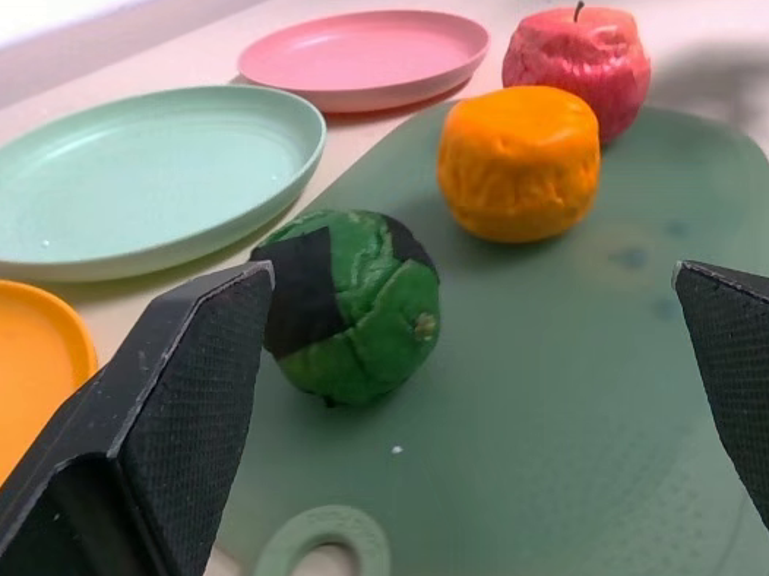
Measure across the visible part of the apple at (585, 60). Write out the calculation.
Actual size ≈ 7.5 cm
Edge pixels: (519, 22), (646, 95)
Size in pixels = √((646 - 519)² + (95 - 22)²) = 146 px
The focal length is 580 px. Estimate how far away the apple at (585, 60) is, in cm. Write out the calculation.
Depth = focal length × actual size / size in pixels = 580 × 7.5 / 146 = 29.8 cm
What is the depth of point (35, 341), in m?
0.213
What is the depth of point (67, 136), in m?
0.359
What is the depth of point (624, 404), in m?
0.182
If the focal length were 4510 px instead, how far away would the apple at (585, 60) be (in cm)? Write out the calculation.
Depth = focal length × actual size / size in pixels = 4510 × 7.5 / 146 = 231.7 cm
